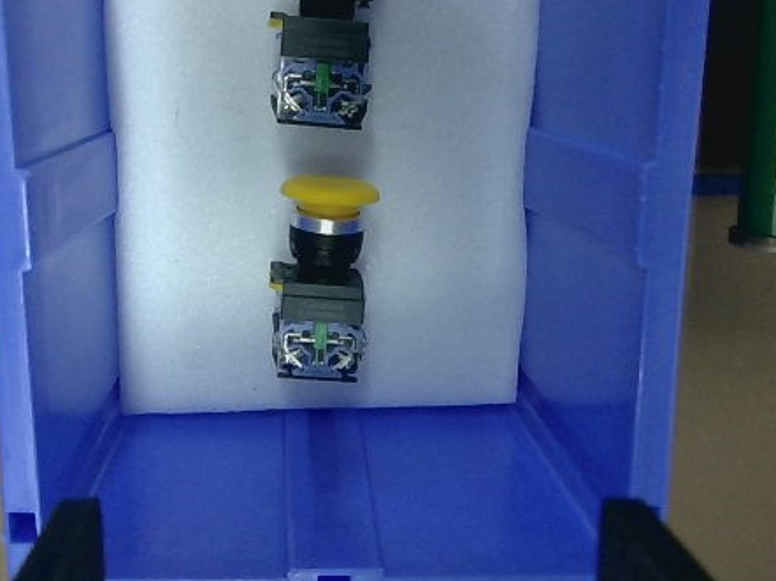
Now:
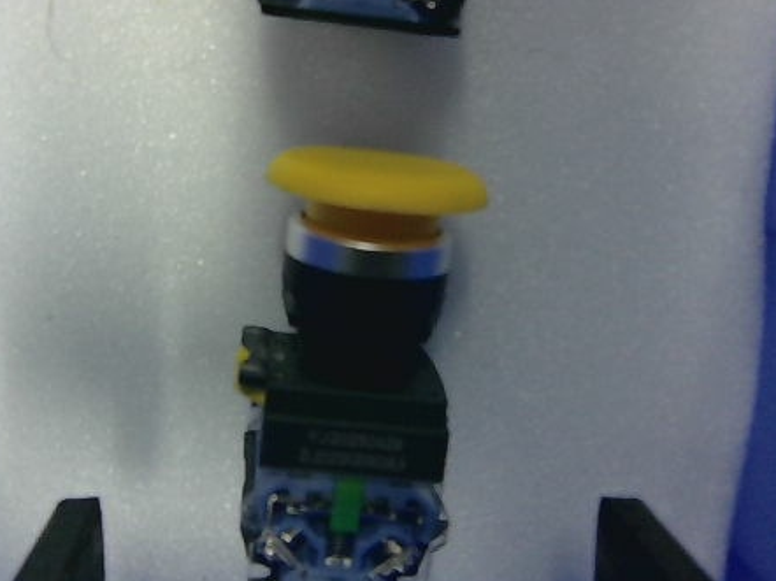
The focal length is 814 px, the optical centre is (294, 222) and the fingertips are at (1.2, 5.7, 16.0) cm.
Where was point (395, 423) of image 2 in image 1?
[341, 299]
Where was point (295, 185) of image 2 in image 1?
[293, 194]
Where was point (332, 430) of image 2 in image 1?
[312, 302]
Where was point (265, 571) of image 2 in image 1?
[285, 369]
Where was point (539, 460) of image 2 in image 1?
[419, 324]
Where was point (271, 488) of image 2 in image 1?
[286, 330]
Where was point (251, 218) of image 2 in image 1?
[273, 209]
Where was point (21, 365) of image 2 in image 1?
[163, 285]
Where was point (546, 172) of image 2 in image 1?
[415, 183]
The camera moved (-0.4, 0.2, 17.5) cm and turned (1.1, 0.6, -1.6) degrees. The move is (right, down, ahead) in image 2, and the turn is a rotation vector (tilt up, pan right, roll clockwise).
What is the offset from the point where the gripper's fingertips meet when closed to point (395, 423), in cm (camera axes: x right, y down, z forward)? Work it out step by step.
Match in image 1: (341, 299)
Lens distortion: small
Corrected for the turn = (341, 299) rotated by (-1.1, -0.6, 1.6) degrees = (330, 316)
Disparity in y = 316 - 423 = -107 px
Pixels from centre = 316 - 222 = 94 px
Depth = (focal length · move down - pixels from centre · move ahead) / disparity = (814 · 0.2 - 94 · 17.5) / (-107) = (162.8 - 1645) / (-107) = -1482.2 / (-107) = 13.9 cm
Right of the camera = (x - centre x) · depth / focal length = (395 - 294) · 13.9 / 814 = 1.7 cm
Down from the camera = (y - centre y) · depth / focal length = (423 - 222) · 13.9 / 814 = 3.4 cm
Offset = (right, down, depth) - fingertips = (1.7, 3.4, 13.9) - (1.2, 5.7, 16.0) = (0.5, -2.3, -2.1) cm
Is that point where the fingertips would close? no
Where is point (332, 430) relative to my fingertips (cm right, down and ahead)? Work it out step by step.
Match in image 1: (312, 302)
Lens distortion: small
Corrected for the turn = (312, 302) rotated by (-1.1, -0.6, 1.6) degrees = (301, 318)
Disparity in y = 318 - 430 = -112 px
Pixels from centre = 318 - 222 = 96 px
Depth = (focal length · move down - pixels from centre · move ahead) / disparity = (814 · 0.2 - 96 · 17.5) / (-112) = (162.8 - 1680) / (-112) = -1517.2 / (-112) = 13.5 cm
Right of the camera = (x - centre x) · depth / focal length = (332 - 294) · 13.5 / 814 = 0.6 cm
Down from the camera = (y - centre y) · depth / focal length = (430 - 222) · 13.5 / 814 = 3.4 cm
Offset = (right, down, depth) - fingertips = (0.6, 3.4, 13.5) - (1.2, 5.7, 16.0) = (-0.6, -2.3, -2.5) cm
Is that point where the fingertips would close? no
